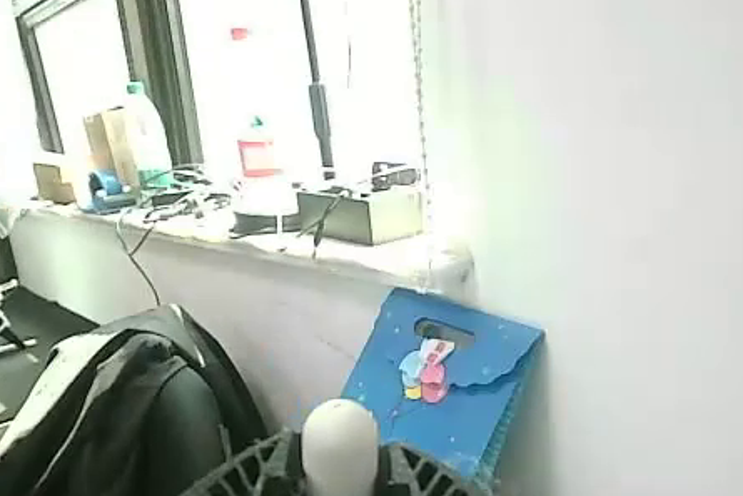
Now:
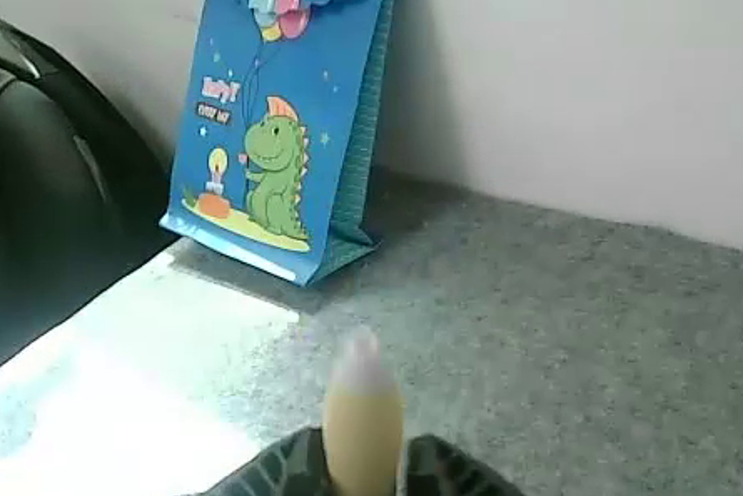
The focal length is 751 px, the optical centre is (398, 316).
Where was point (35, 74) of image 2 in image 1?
[202, 363]
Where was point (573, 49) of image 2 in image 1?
[665, 472]
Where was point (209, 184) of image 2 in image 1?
out of view
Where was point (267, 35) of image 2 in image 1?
[409, 394]
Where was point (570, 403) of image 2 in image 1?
out of view
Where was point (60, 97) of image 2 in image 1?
[215, 385]
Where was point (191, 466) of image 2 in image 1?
out of view
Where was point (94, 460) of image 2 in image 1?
out of view
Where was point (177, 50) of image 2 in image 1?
[321, 368]
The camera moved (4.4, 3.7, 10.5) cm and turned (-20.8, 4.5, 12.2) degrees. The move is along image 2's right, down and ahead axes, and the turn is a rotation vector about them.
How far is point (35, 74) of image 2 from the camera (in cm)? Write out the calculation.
Match in image 1: (202, 363)
Lens distortion: small
Without the rotation = (202, 363) rotated by (20.8, -4.5, -12.2) degrees = (115, 134)
Shift in x = 115 − 35 = 80 px
Pixels from centre = 115 − 398 = -283 px
Depth = (focal length × move right − pixels from centre × move ahead) ÷ shift = (751 × 4.4 − (-283) × 10.5) ÷ 80 = (3304.4 − (-2971.5)) ÷ 80 = 6275.9 ÷ 80 = 78.4 cm
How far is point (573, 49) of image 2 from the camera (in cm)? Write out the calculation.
Match in image 1: (665, 472)
Lens distortion: small
Without the rotation = (665, 472) rotated by (20.8, -4.5, -12.2) degrees = (598, 145)
Shift in y = 145 − 49 = 96 px
Pixels from centre = 145 − 316 = -171 px
Depth = (focal length × move down − pixels from centre × move ahead) ÷ shift = (751 × 3.7 − (-171) × 10.5) ÷ 96 = (2778.7 − (-1795.5)) ÷ 96 = 4574.2 ÷ 96 = 47.6 cm
